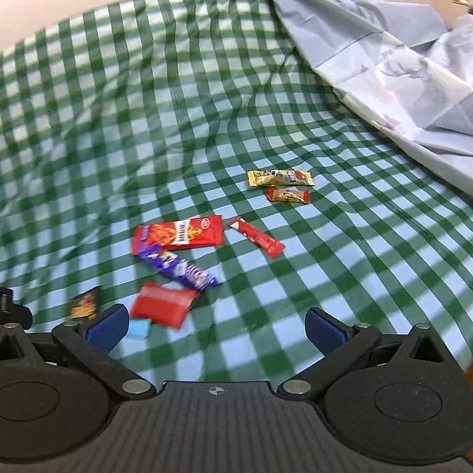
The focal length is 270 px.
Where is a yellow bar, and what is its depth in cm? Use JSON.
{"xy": [280, 177], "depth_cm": 45.3}
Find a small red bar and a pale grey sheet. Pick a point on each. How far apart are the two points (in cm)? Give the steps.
Small red bar: at (288, 195), depth ≈ 43.3 cm
Pale grey sheet: at (420, 80), depth ≈ 46.5 cm
Gap across the image ≈ 54.0 cm
Depth gap = 46.5 − 43.3 = 3.2 cm
Distance = √(gap across the image² + depth gap²) = √(54.0² + 3.2²) = 54.1 cm
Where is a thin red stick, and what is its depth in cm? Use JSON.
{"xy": [256, 237], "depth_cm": 37.9}
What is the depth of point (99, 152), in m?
0.49
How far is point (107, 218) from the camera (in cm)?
45.9
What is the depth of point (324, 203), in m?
0.41
